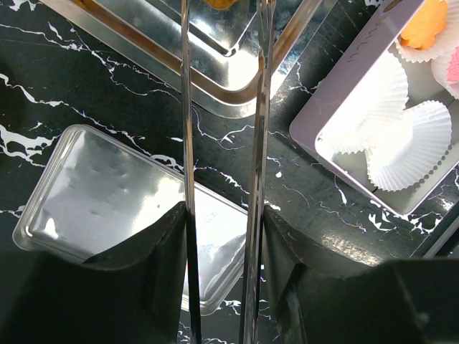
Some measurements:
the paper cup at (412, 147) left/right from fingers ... 168 millimeters right.
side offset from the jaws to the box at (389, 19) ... 114 millimeters right.
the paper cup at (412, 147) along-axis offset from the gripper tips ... 104 millimeters.
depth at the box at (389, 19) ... 196 millimeters.
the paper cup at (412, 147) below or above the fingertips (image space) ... Above.
